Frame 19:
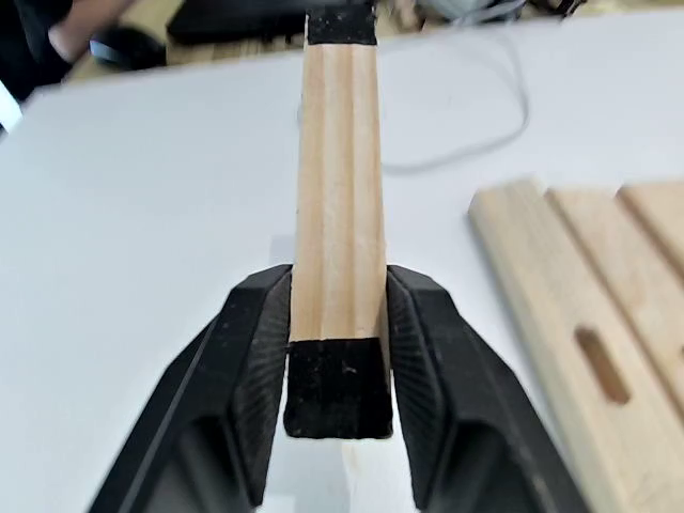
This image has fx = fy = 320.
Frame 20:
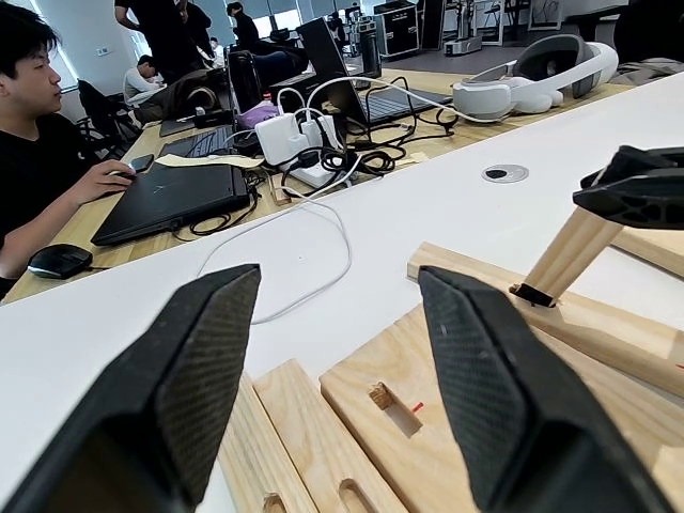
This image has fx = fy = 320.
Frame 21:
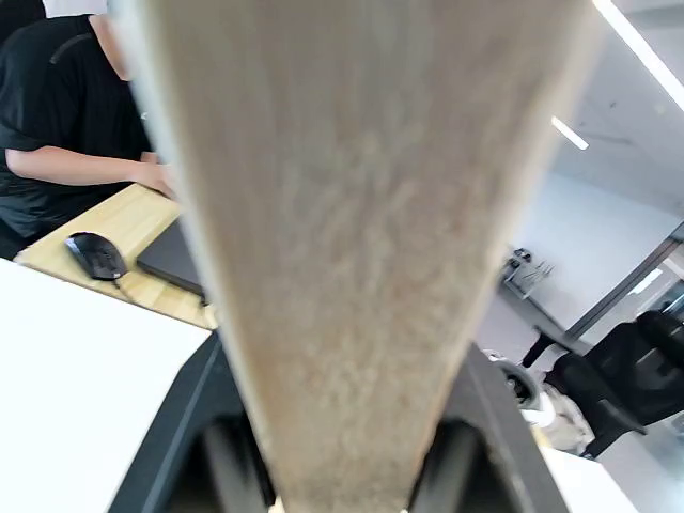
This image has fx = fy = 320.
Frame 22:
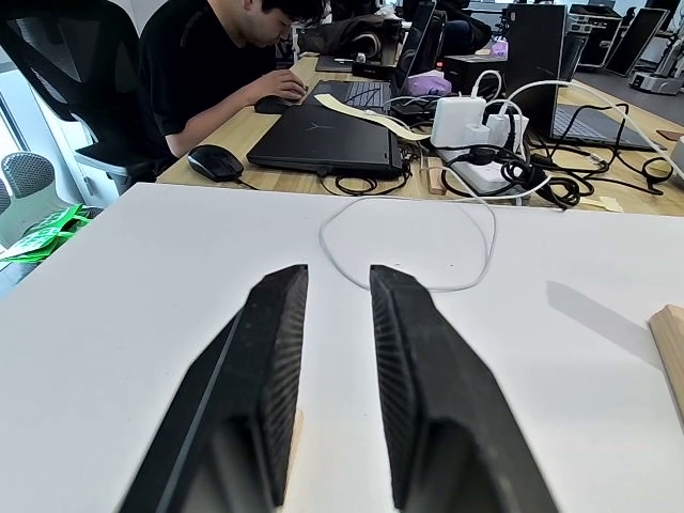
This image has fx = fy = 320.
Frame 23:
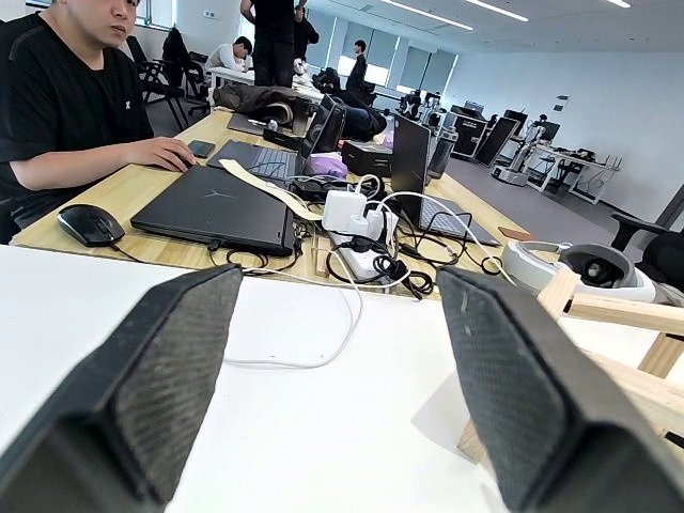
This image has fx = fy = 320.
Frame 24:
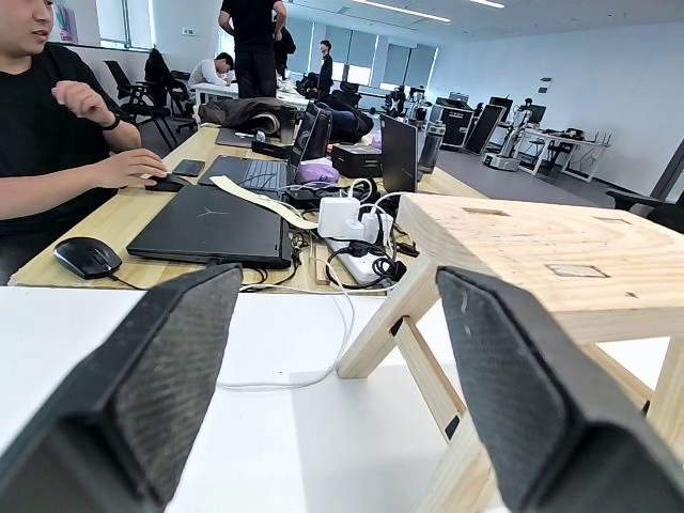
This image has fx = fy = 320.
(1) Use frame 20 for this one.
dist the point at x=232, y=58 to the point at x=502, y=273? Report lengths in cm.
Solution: 102.2
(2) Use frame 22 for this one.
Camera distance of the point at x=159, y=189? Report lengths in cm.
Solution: 45.6
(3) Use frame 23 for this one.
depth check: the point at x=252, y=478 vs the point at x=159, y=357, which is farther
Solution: point at x=252, y=478
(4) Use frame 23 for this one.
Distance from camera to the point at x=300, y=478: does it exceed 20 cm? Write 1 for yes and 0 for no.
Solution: 1
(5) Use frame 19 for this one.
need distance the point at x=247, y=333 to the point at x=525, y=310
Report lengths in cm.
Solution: 13.9
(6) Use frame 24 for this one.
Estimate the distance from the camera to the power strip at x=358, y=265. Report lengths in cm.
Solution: 58.1
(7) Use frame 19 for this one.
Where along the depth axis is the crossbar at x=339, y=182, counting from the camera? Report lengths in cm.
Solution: 10.7
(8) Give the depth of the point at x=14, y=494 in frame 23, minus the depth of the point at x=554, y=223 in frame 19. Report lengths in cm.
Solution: -14.2
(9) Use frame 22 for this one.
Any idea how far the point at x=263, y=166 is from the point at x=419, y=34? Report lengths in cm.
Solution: 68.7
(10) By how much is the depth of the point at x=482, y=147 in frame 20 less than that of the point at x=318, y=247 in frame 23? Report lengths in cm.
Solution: 11.0
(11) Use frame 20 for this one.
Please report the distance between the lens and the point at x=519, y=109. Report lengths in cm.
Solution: 62.0
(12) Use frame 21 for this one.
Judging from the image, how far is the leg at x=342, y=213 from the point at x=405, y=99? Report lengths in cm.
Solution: 1.3
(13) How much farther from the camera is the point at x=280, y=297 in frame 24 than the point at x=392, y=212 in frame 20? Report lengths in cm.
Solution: 7.7
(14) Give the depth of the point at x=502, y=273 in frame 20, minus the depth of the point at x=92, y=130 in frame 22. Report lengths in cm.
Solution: -61.2
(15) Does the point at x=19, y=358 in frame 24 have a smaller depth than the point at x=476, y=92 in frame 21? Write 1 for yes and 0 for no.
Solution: 0
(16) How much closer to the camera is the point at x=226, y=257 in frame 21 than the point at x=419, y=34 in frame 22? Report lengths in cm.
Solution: 85.7
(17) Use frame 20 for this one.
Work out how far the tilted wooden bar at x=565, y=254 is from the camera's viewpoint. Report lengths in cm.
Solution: 19.4
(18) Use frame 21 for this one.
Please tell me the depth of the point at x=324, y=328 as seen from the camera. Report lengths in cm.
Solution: 4.5
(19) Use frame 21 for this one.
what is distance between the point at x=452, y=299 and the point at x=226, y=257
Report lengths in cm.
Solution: 3.0
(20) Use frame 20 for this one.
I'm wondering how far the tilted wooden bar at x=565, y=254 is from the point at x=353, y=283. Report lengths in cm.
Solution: 18.3
